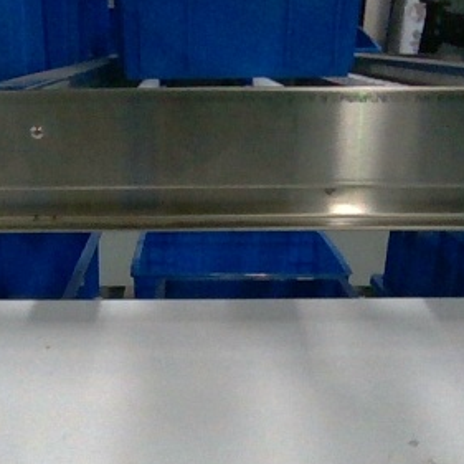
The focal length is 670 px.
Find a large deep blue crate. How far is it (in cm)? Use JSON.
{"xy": [172, 2], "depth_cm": 90.6}
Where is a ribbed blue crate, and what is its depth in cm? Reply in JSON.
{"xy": [278, 258], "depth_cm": 157.5}
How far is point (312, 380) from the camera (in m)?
0.472
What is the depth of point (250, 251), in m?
1.568
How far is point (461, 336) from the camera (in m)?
0.522
